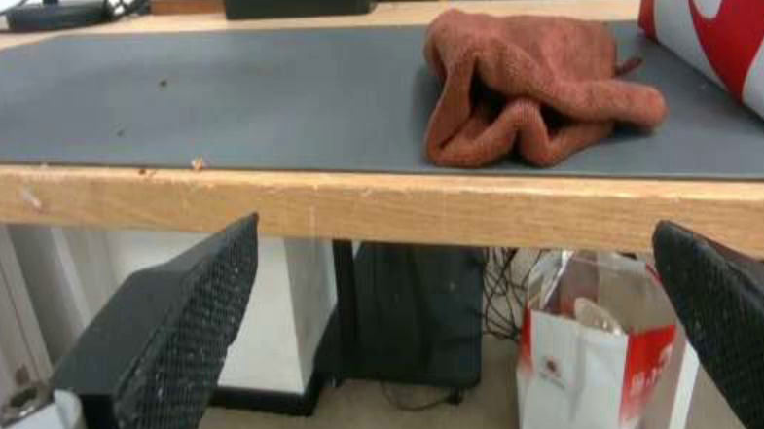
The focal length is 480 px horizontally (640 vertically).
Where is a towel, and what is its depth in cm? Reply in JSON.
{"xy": [530, 87], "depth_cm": 21.4}
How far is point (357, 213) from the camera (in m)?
0.227
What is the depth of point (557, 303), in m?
1.135
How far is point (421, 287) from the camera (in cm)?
144.2
